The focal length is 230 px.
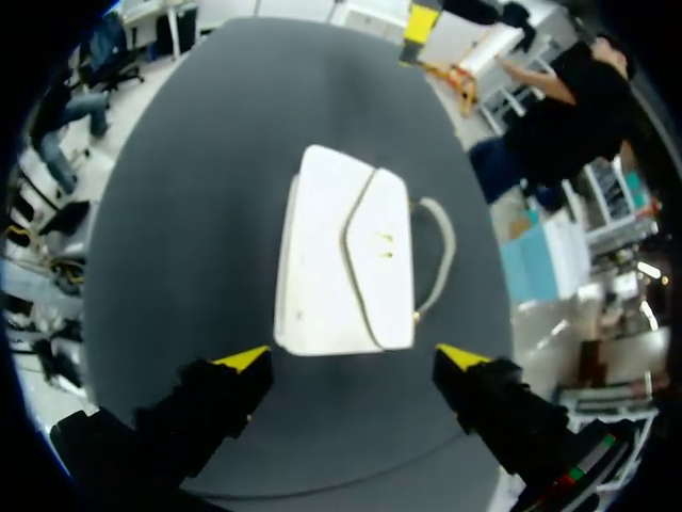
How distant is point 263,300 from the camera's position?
22.1cm

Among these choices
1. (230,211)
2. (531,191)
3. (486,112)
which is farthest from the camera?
(486,112)

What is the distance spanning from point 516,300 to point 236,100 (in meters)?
2.003

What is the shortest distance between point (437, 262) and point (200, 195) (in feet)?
1.093

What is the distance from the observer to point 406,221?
249 millimetres

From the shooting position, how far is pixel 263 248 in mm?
234

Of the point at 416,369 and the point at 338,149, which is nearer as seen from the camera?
the point at 416,369

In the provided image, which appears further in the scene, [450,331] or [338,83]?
[338,83]

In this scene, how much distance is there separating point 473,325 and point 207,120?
0.531 metres

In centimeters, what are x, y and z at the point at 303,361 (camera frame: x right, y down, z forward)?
(-5.2, 10.0, 22.1)

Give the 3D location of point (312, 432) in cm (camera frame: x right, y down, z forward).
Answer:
(-4.4, 18.6, 20.1)

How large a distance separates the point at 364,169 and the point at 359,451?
0.339 meters

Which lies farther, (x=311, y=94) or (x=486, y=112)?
(x=486, y=112)

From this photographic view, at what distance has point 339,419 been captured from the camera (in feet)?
0.709

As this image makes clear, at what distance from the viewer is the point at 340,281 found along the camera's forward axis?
19.5cm

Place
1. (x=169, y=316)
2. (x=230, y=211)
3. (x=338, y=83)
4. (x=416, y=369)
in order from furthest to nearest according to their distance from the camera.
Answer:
(x=338, y=83) → (x=416, y=369) → (x=230, y=211) → (x=169, y=316)

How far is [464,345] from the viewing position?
0.308 metres

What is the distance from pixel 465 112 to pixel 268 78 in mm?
2943

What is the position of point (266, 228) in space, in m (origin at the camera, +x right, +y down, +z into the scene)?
(-0.095, -0.042, 0.240)

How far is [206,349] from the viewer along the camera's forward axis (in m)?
0.184

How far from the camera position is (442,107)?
49.0 cm

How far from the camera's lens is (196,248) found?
20.4cm

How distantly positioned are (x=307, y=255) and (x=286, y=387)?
141 mm
